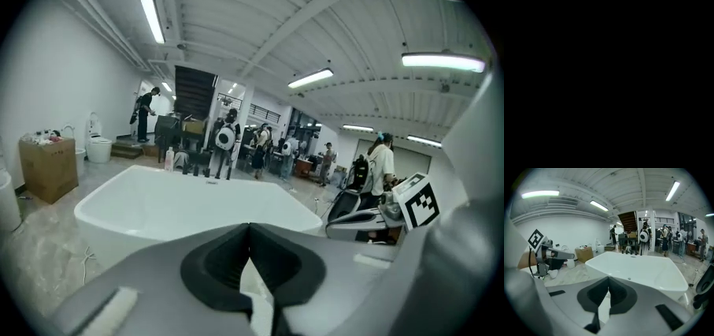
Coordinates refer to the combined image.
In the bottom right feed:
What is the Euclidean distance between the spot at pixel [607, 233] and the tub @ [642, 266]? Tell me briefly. Estimated: 4.45 meters.
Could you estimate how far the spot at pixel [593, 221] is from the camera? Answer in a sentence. It's roughly 3.17 meters from the lens.
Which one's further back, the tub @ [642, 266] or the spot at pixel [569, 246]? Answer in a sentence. The spot at pixel [569, 246] is further away.
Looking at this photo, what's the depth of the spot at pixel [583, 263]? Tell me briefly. 2.14 meters or so.
